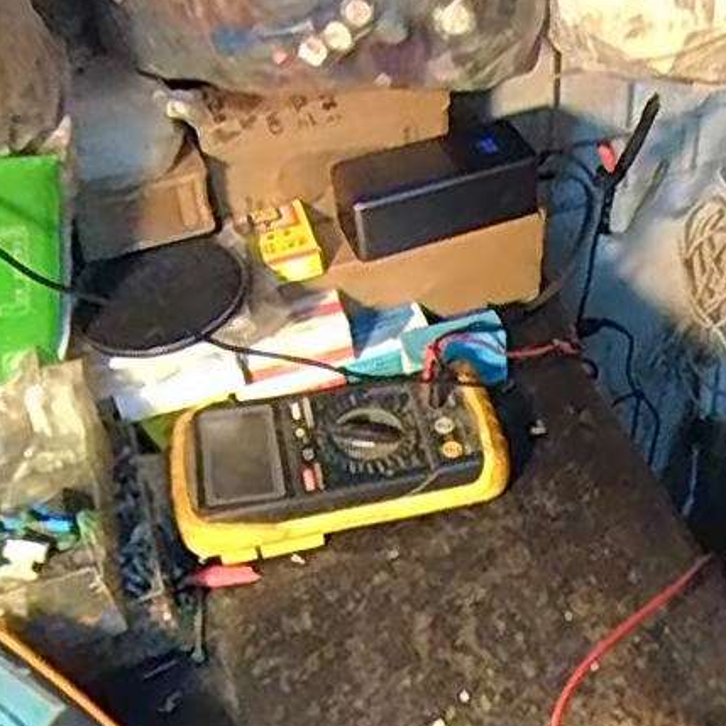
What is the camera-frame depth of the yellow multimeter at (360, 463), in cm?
59.7
